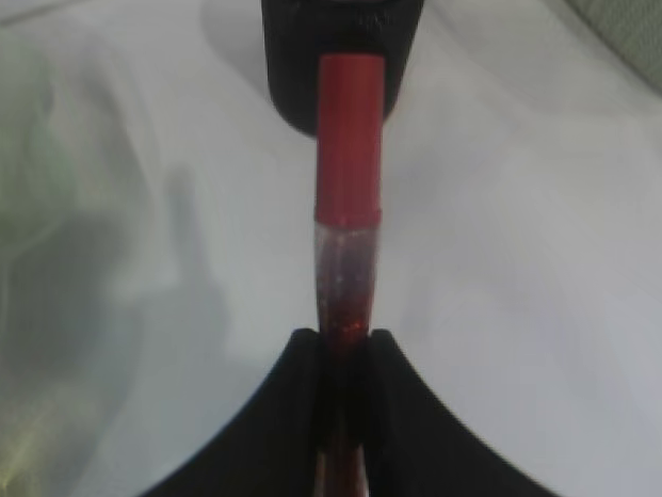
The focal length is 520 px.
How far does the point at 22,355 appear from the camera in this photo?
25.3cm

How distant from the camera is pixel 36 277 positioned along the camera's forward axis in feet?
0.866

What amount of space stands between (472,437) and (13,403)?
24.1 centimetres

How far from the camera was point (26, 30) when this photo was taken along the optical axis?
0.980 feet

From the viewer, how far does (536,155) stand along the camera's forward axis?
0.302m

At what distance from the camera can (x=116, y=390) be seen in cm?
25.1

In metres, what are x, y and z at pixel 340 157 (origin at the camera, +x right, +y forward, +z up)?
(0.002, 0.098, 0.017)

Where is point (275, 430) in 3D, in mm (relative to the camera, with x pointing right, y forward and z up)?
(-8, 79, -27)

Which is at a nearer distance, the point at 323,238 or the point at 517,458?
the point at 323,238

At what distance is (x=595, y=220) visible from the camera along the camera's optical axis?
29.3cm

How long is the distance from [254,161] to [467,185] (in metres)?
0.120

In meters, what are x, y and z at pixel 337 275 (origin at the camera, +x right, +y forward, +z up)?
(0.001, 0.106, -0.005)

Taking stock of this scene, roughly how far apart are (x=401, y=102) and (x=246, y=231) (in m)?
0.118

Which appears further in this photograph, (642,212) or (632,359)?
(642,212)

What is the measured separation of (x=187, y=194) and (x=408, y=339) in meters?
0.139

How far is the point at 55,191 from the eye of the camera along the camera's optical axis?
0.275 m

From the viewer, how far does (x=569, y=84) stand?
1.037ft

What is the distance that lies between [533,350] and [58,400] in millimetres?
231

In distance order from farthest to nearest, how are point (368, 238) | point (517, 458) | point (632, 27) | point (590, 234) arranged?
point (632, 27) > point (590, 234) > point (517, 458) > point (368, 238)

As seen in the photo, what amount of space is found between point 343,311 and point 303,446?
3.3cm

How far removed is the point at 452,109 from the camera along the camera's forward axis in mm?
306

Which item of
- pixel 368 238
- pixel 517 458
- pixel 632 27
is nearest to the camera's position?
pixel 368 238

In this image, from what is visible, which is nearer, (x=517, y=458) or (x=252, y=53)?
(x=517, y=458)
